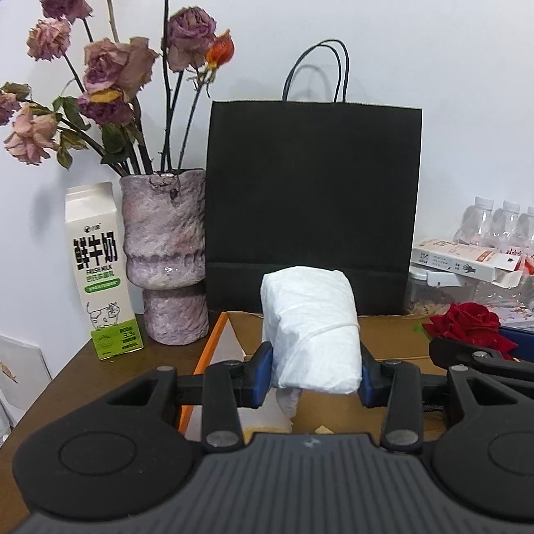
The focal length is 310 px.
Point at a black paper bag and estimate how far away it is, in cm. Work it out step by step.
Pixel: (313, 184)
Opposite edges: (205, 204), (415, 211)
Span in pixels = sqrt((415 - 205)^2 + (211 - 204)^2) = 210 px
Physical span: about 25.0 cm
Distance = focal length * physical span / span in pixels = 310 * 25.0 / 210 = 36.9 cm
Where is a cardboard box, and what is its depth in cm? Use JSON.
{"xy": [475, 262], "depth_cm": 35.1}
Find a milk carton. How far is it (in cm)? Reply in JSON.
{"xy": [92, 219], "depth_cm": 29.9}
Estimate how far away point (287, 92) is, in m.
0.389
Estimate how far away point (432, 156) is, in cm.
43.7
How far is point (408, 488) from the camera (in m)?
0.043
